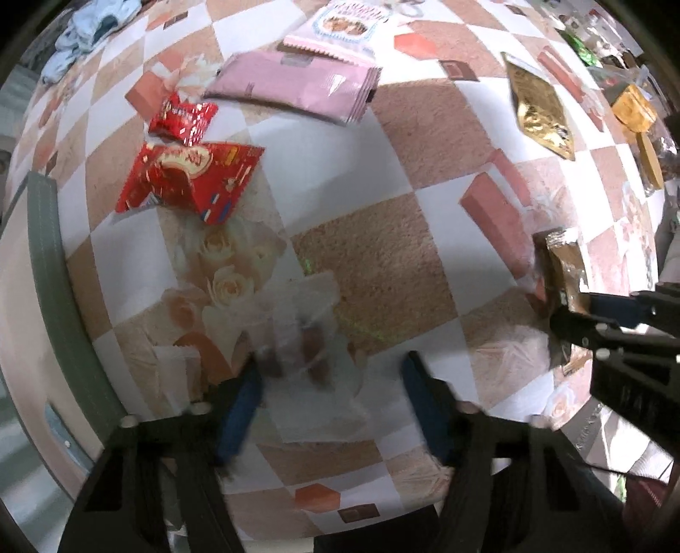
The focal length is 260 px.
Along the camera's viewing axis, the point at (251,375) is ten centimetres out.
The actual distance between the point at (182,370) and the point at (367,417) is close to eleven centimetres.
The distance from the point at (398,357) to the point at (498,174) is twelve centimetres.
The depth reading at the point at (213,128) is eleven centimetres.
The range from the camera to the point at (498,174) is twelve centimetres.
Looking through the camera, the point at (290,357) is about twelve centimetres away.
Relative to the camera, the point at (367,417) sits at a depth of thirteen centimetres.
